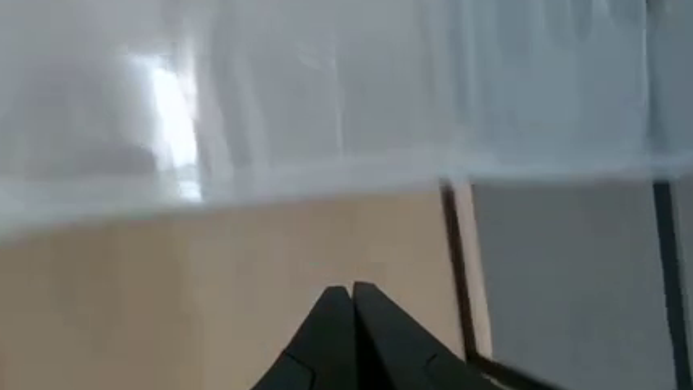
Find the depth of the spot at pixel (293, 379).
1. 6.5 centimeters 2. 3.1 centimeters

1. 6.5 centimeters

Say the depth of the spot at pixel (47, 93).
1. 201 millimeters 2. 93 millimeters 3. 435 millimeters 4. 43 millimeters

1. 201 millimeters

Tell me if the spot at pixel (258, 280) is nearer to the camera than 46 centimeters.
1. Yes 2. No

1. Yes

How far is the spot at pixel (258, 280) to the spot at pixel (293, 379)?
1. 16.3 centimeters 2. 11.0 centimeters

1. 16.3 centimeters

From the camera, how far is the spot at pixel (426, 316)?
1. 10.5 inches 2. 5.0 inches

1. 10.5 inches

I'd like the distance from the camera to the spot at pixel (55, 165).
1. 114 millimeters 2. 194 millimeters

2. 194 millimeters

